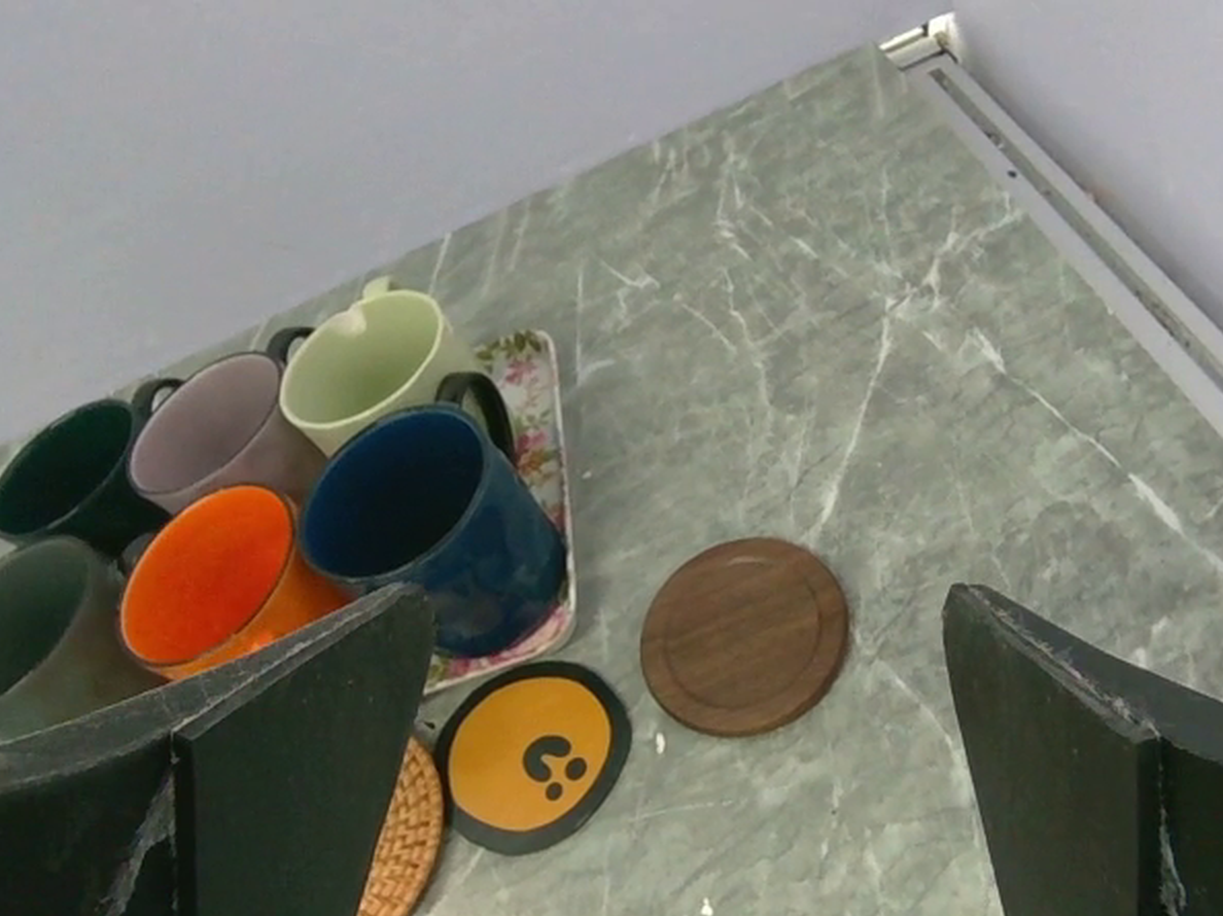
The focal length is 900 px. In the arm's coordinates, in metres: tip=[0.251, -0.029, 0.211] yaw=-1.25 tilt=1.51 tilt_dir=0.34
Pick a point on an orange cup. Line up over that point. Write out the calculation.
Orange cup: at (221, 591)
Spot straight below the gripper: (892, 886)
Error right in the image ≈ -0.281 m
Error up in the image ≈ 0.130 m
Image right, in the arm's axes = (cos(yaw), sin(yaw)) = (cos(-1.25), sin(-1.25)) = (0.315, -0.949)
Image up, in the arm's axes = (-sin(yaw), cos(yaw)) = (0.949, 0.315)
Move = error right · image right + error up · image up = -0.281 · (0.315, -0.949) + 0.130 · (0.949, 0.315) = (0.035, 0.308) m
Target = tip + move = (0.251, -0.029) + (0.035, 0.308) = (0.286, 0.279) m
Distance to move = √(0.035² + 0.308²) = 0.310 m
Lined up before the move (within 0.02 m)? 0.310 ≥ 0.02, so no
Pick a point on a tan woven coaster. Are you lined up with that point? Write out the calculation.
Tan woven coaster: at (410, 842)
Spot straight below the gripper: (892, 886)
Error right in the image ≈ -0.194 m
Error up in the image ≈ 0.028 m
Image right, in the arm's axes = (cos(yaw), sin(yaw)) = (cos(-1.25), sin(-1.25)) = (0.315, -0.949)
Image up, in the arm's axes = (-sin(yaw), cos(yaw)) = (0.949, 0.315)
Move = error right · image right + error up · image up = -0.194 · (0.315, -0.949) + 0.028 · (0.949, 0.315) = (-0.035, 0.193) m
Target = tip + move = (0.251, -0.029) + (-0.035, 0.193) = (0.216, 0.164) m
Distance to move = √((-0.035)² + 0.193²) = 0.196 m
Lined up (within 0.02 m)? 0.196 ≥ 0.02, so no
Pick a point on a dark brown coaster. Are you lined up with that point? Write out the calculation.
Dark brown coaster: at (750, 612)
Spot straight below the gripper: (892, 886)
Error right in the image ≈ -0.048 m
Error up in the image ≈ 0.113 m
Image right, in the arm's axes = (cos(yaw), sin(yaw)) = (cos(-1.25), sin(-1.25)) = (0.315, -0.949)
Image up, in the arm's axes = (-sin(yaw), cos(yaw)) = (0.949, 0.315)
Move = error right · image right + error up · image up = -0.048 · (0.315, -0.949) + 0.113 · (0.949, 0.315) = (0.092, 0.081) m
Target = tip + move = (0.251, -0.029) + (0.092, 0.081) = (0.343, 0.052) m
Distance to move = √(0.092² + 0.081²) = 0.123 m
Lined up (within 0.02 m)? 0.123 ≥ 0.02, so no
